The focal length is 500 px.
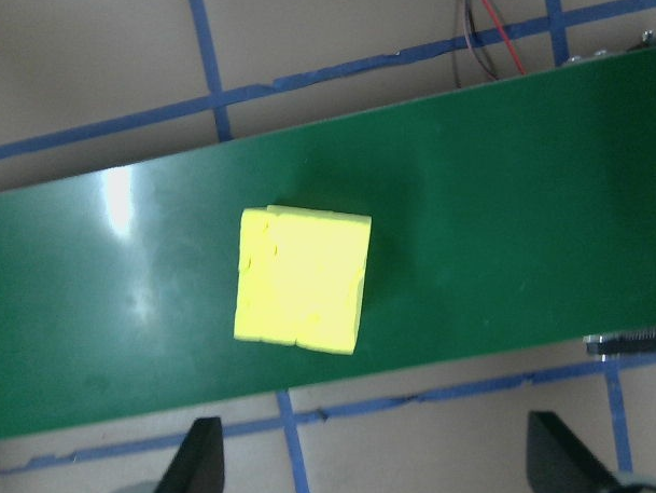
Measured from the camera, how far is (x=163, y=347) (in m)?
0.303

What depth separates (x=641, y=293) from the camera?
0.917 ft

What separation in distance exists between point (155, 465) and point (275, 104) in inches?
11.59

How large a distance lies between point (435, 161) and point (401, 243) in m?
0.050

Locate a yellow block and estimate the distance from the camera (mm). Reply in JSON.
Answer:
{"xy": [302, 278], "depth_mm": 256}

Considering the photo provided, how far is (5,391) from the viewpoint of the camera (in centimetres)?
31.5

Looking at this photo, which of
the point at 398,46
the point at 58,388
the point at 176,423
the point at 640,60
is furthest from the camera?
the point at 176,423

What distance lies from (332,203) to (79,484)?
0.319 meters

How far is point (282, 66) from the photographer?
13.86 inches

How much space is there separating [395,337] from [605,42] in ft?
0.807

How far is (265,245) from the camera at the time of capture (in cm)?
25.6

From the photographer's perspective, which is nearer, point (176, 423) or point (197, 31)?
point (197, 31)

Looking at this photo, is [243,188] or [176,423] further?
[176,423]

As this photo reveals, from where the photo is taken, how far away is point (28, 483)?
407mm

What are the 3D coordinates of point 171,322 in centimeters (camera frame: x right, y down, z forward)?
(-9.4, 4.5, 30.1)

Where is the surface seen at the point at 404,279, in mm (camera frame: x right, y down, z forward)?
(44, 19, 288)

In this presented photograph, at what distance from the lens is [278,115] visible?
35.6 centimetres

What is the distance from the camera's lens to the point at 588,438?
14.37 inches
